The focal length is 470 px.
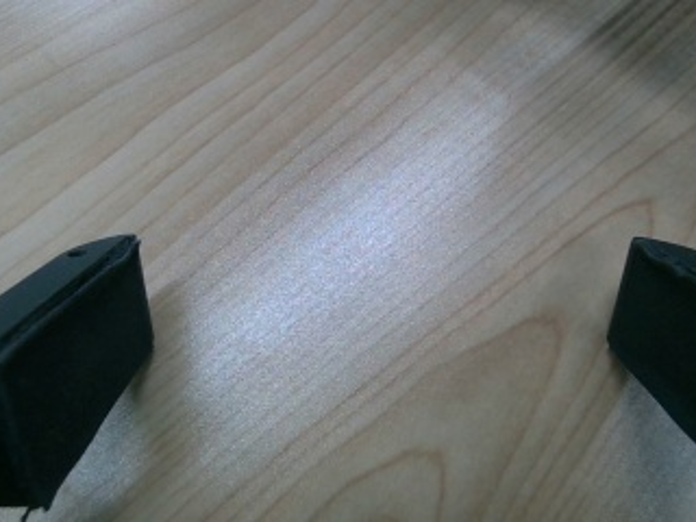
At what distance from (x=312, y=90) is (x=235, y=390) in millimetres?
76

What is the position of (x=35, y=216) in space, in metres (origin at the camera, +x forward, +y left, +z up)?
(0.105, 0.070, 0.010)

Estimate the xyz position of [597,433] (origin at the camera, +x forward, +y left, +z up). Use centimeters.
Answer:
(8.8, -4.7, -3.3)

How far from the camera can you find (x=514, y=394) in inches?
3.59

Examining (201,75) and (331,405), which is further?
(201,75)

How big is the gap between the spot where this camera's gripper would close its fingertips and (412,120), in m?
0.042

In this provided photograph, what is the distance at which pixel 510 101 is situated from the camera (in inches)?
4.71

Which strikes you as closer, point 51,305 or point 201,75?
point 51,305

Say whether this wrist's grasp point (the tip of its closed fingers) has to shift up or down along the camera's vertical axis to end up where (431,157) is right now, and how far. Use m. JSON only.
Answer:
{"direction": "up", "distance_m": 0.031}

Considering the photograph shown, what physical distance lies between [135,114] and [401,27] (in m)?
0.074

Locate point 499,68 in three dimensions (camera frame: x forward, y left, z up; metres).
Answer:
(0.124, -0.040, 0.051)

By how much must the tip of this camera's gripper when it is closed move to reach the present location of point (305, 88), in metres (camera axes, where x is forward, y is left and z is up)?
(0.008, 0.022, 0.051)

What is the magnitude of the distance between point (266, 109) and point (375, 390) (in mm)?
73

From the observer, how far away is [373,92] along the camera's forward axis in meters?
0.120

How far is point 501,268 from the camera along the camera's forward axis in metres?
0.101

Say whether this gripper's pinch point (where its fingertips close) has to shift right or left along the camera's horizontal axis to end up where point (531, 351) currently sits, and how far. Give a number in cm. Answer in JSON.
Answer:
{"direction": "right", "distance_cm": 2.6}

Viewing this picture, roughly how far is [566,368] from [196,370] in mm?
73

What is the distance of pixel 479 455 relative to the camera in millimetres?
87

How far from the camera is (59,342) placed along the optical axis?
6.4 cm

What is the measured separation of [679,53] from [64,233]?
16.3 centimetres

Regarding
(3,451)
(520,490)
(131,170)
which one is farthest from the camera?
(131,170)

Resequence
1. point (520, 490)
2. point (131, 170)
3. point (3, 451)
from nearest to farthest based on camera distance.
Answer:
1. point (3, 451)
2. point (520, 490)
3. point (131, 170)

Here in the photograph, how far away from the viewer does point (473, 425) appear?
8.9cm

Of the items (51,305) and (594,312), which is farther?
(594,312)

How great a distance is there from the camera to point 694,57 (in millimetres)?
126

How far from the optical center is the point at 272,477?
0.280ft

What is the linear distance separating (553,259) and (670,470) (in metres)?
0.045
